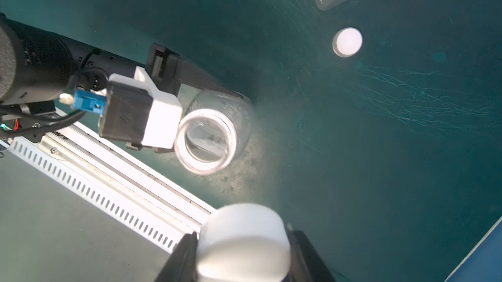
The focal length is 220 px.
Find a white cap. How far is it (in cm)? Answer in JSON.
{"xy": [244, 260], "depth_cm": 7.9}
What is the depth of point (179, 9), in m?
0.360
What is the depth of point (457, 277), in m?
0.382
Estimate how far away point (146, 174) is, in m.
0.414
